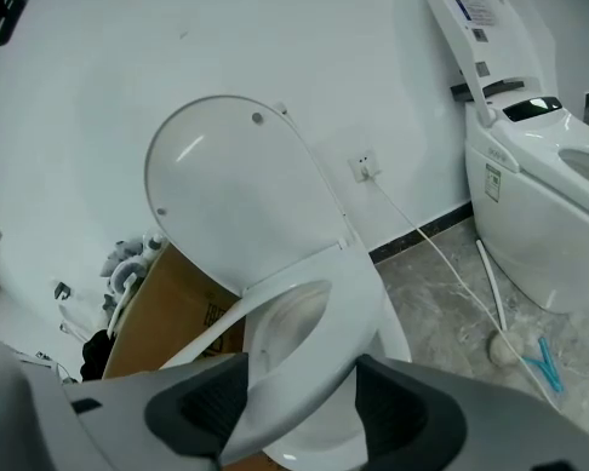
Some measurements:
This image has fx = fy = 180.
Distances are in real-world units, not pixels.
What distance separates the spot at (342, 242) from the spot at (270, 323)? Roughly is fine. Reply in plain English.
The segment joining the spot at (342, 242) and the spot at (270, 323) has a length of 10 inches.
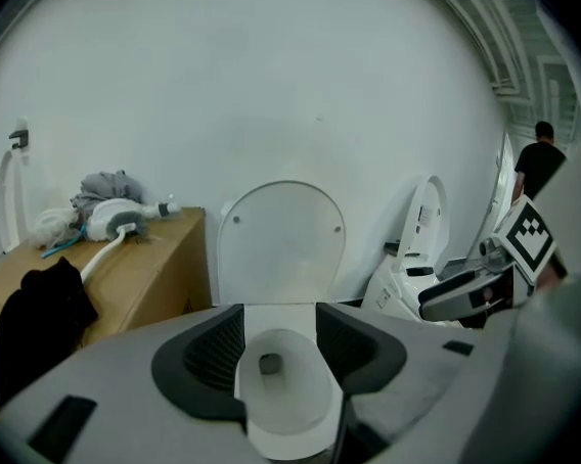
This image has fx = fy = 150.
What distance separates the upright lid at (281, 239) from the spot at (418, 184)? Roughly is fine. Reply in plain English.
The segment joining the upright lid at (281, 239) and the spot at (418, 184) has a length of 35 inches.
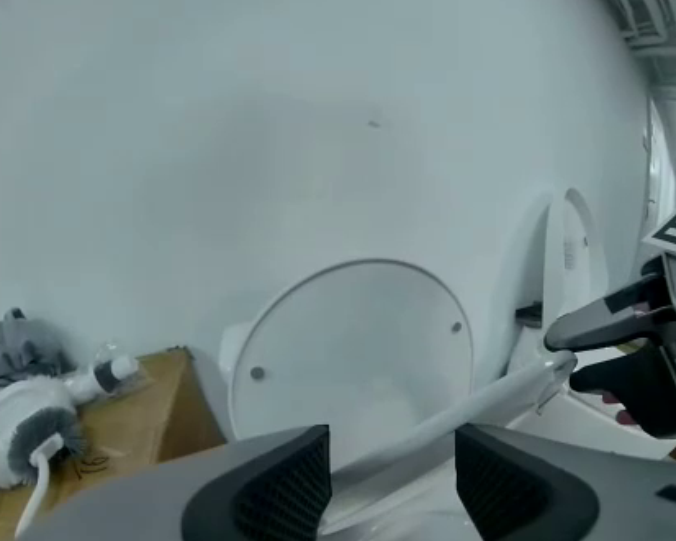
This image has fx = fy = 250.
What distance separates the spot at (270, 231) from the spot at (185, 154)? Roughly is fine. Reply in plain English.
The segment joining the spot at (270, 231) and the spot at (185, 154) has a length of 8 inches.
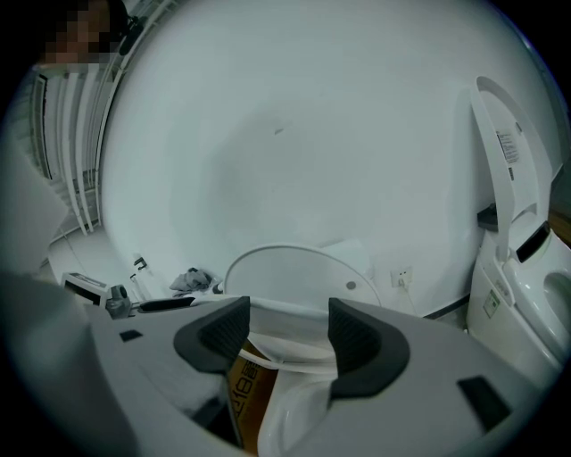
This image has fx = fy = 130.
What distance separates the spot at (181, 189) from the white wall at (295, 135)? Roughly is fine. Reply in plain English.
The segment joining the spot at (181, 189) and the white wall at (295, 135) has a length of 20 inches.
